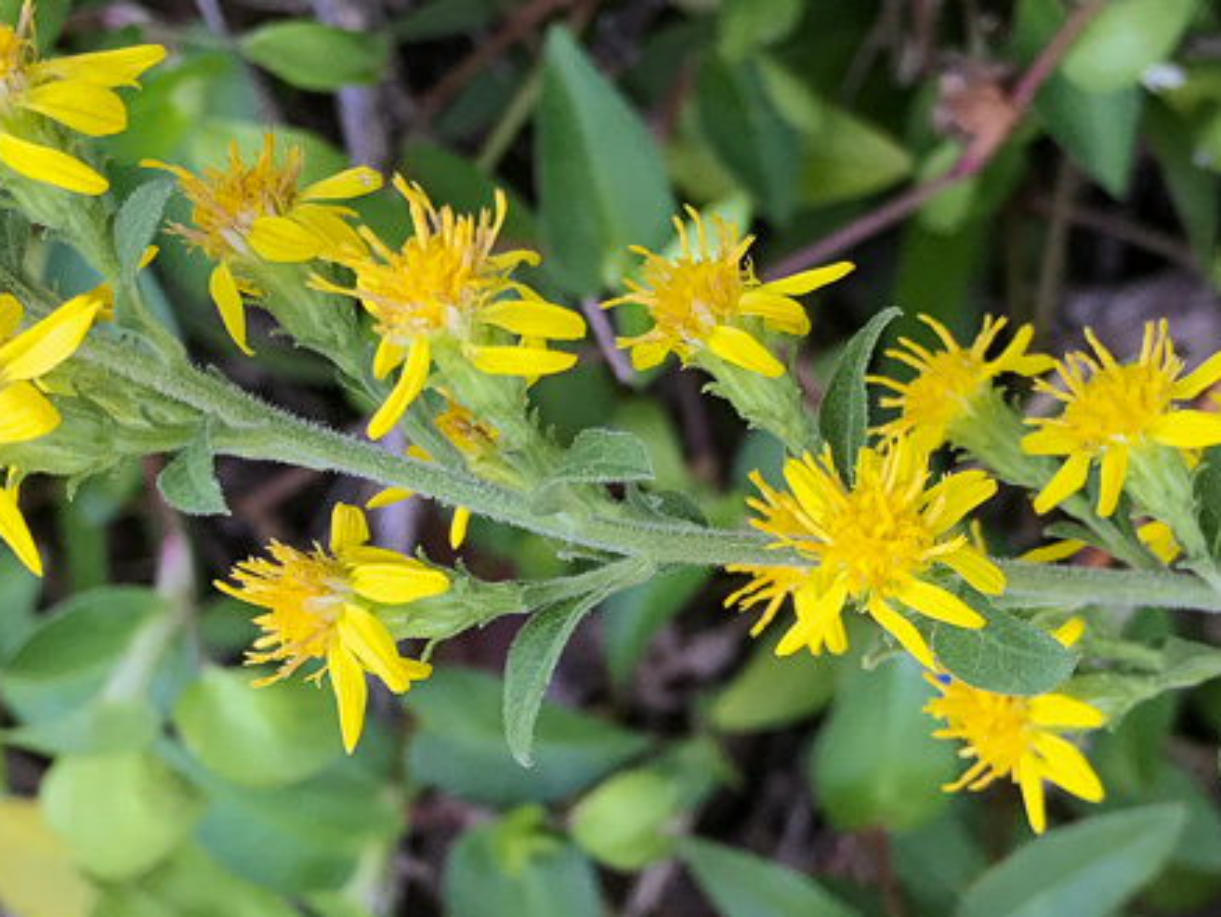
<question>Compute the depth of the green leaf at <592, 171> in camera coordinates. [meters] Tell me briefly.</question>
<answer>The green leaf at <592, 171> appears at a camera distance of 0.17 meters.</answer>
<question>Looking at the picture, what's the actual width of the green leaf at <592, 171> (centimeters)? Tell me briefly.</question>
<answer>The true width of the green leaf at <592, 171> is 1 centimeter.</answer>
